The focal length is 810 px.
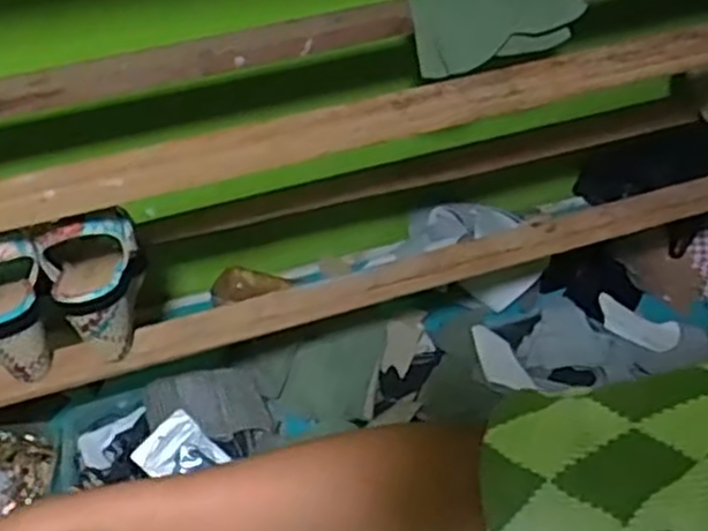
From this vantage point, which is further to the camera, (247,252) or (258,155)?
(247,252)

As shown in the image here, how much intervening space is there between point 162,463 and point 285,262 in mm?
407

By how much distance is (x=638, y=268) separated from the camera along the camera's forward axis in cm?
116.5

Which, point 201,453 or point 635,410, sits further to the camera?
point 201,453

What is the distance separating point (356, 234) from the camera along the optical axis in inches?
46.66

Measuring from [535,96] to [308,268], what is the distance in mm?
571

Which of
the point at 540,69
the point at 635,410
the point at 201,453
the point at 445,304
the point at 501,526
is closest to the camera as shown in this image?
the point at 635,410

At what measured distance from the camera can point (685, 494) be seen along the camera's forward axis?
1.036ft

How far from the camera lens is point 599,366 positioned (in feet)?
3.323

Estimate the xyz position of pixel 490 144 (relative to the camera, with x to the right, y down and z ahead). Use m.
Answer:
(0.165, -0.146, 0.978)

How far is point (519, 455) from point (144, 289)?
34.07 inches

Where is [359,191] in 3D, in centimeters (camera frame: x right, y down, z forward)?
(0.6, -8.7, 95.0)

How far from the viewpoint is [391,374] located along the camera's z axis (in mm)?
1012

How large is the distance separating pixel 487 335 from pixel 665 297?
0.929 feet

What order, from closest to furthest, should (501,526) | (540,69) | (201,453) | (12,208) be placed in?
(501,526), (12,208), (540,69), (201,453)

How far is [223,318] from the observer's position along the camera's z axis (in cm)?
76.7

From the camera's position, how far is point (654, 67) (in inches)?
29.17

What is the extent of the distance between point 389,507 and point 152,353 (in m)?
0.398

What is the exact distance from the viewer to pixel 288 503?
1.333 feet

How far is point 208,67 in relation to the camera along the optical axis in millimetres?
754

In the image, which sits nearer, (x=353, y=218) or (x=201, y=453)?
(x=201, y=453)

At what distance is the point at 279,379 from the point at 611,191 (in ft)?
2.161

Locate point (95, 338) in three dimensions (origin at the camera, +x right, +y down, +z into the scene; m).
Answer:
(-0.227, 0.064, 0.714)
